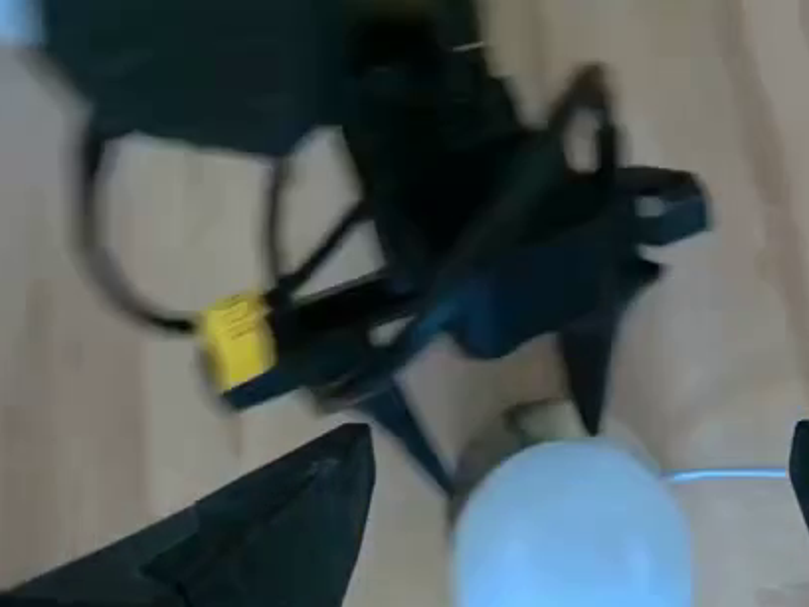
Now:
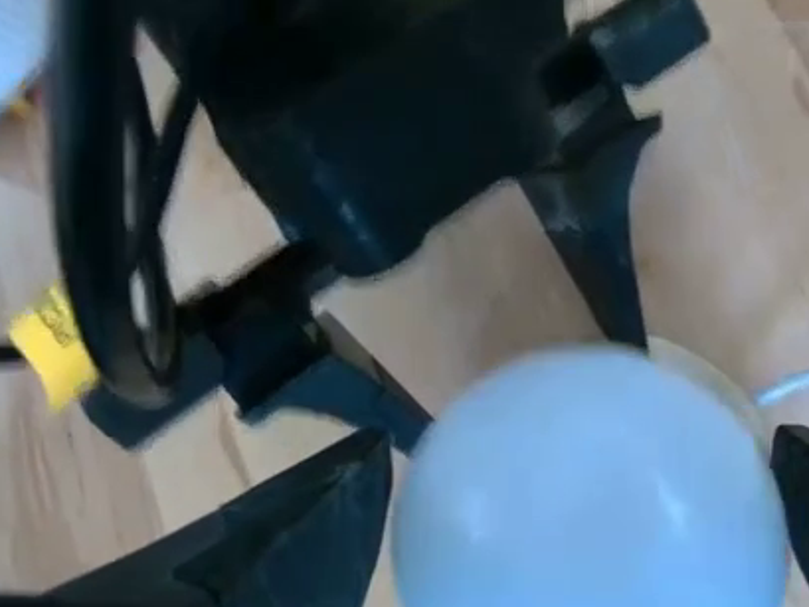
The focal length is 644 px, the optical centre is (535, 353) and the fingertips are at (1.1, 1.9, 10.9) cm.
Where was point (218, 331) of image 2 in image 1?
[309, 334]
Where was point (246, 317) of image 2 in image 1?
[333, 337]
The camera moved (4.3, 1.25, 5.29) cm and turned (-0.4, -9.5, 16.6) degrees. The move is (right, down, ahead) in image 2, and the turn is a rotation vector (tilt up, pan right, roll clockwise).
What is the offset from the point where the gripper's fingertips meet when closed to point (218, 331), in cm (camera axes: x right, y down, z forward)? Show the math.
In image 1: (309, 334)
Lens distortion: small
Without the rotation = (309, 334) rotated by (0.4, 9.5, -16.6) degrees = (425, 378)
Shift in x = 425 - 218 = 207 px
Pixels from centre = 425 - 535 = -110 px
Depth = (focal length × move right - pixels from centre × move ahead) / shift = (644 × 4.3 - (-110) × 5.29) / 207 = (2769.2 - (-581.9)) / 207 = 3351.1 / 207 = 16.2 cm
Right of the camera = (x - centre x) × depth / focal length = (218 - 535) × 16.2 / 644 = -8.0 cm
Down from the camera = (y - centre y) × depth / focal length = (331 - 353) × 16.2 / 644 = -0.6 cm
Offset = (right, down, depth) - fingertips = (-8.0, -0.6, 16.2) - (1.1, 1.9, 10.9) = (-9.1, -2.5, 5.3) cm
Is that point where the fingertips would close? no
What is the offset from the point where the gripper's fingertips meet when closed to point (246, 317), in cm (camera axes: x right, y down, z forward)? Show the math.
In image 1: (333, 337)
Lens distortion: small
Without the rotation = (333, 337) rotated by (0.4, 9.5, -16.6) degrees = (447, 374)
Shift in x = 447 - 246 = 201 px
Pixels from centre = 447 - 535 = -88 px
Depth = (focal length × move right - pixels from centre × move ahead) / shift = (644 × 4.3 - (-88) × 5.29) / 201 = (2769.2 - (-465.52)) / 201 = 3234.72 / 201 = 16.1 cm
Right of the camera = (x - centre x) × depth / focal length = (246 - 535) × 16.1 / 644 = -7.2 cm
Down from the camera = (y - centre y) × depth / focal length = (317 - 353) × 16.1 / 644 = -0.9 cm
Offset = (right, down, depth) - fingertips = (-7.2, -0.9, 16.1) - (1.1, 1.9, 10.9) = (-8.3, -2.8, 5.2) cm
Is that point where the fingertips would close? no
